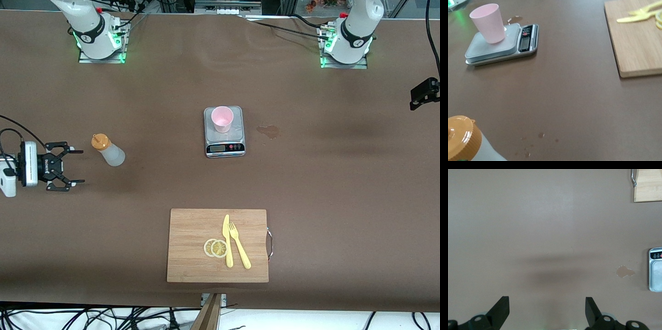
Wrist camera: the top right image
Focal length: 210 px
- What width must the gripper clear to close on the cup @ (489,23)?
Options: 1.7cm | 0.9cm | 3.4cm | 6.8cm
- 6.8cm
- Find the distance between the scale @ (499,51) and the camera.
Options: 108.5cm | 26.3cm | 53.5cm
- 53.5cm
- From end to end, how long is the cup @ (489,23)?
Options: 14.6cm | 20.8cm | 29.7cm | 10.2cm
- 10.2cm
